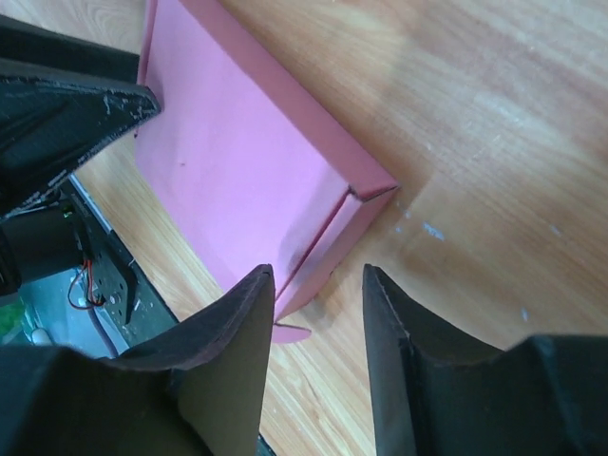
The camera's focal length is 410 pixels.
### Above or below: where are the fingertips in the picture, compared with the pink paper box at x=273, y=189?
In the picture, the fingertips are below the pink paper box at x=273, y=189.

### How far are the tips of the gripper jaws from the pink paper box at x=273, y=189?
Estimated at 3.3 cm.

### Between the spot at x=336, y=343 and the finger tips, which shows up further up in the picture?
In the picture, the finger tips appear further up.

